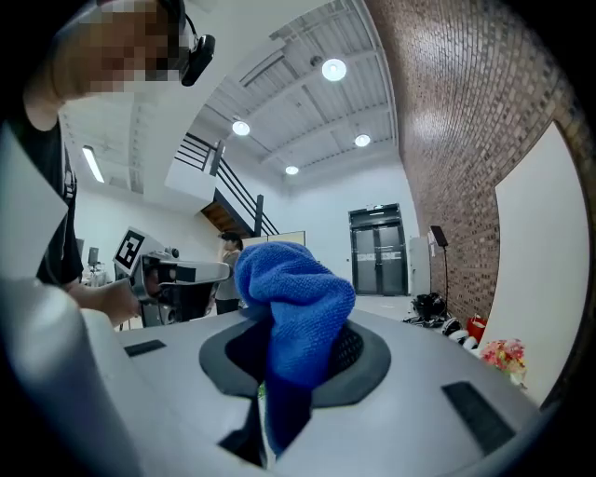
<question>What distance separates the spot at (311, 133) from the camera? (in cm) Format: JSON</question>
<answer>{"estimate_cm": 463.7}</answer>
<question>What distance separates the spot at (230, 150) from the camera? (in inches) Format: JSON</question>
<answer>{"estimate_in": 183.5}</answer>
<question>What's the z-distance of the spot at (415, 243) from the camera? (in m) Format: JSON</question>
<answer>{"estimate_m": 3.322}</answer>
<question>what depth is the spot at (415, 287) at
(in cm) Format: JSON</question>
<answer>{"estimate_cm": 312.7}</answer>
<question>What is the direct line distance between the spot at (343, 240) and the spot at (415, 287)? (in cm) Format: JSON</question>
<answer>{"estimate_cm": 296.7}</answer>
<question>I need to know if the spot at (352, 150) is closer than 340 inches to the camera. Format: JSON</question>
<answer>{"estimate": true}</answer>
